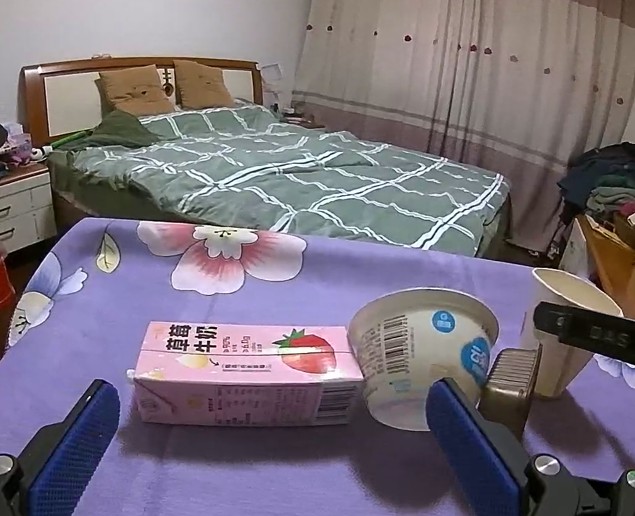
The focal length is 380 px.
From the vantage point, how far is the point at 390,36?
2.833 meters

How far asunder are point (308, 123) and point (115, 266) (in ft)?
10.319

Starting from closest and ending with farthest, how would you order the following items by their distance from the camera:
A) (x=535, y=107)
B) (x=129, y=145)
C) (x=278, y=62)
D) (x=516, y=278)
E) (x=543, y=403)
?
(x=543, y=403) < (x=516, y=278) < (x=129, y=145) < (x=535, y=107) < (x=278, y=62)

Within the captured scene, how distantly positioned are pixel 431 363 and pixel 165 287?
0.231 meters

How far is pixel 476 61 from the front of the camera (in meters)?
2.555

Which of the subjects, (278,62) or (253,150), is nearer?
(253,150)

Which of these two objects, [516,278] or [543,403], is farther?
[516,278]

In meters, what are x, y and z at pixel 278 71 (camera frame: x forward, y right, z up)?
(3.085, -0.301, 1.665)

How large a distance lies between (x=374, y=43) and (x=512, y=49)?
1.194 m

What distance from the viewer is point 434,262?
15.11 inches

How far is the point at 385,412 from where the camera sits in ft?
0.634

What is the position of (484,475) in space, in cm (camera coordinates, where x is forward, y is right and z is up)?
(7.2, 4.1, -4.9)

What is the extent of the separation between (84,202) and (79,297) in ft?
4.423

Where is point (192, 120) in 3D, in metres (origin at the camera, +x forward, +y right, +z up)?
(2.030, -0.704, 0.816)

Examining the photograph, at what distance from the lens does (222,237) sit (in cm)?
36.1

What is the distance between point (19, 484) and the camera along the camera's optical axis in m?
0.049

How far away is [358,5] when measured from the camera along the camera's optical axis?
112.37 inches

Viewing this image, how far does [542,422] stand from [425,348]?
0.476 feet

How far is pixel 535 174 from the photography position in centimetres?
253.4

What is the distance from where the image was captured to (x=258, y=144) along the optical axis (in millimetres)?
1804

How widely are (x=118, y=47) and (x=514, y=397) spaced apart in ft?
8.388

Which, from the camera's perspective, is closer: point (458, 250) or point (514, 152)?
point (458, 250)

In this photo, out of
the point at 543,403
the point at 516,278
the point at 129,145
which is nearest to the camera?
the point at 543,403
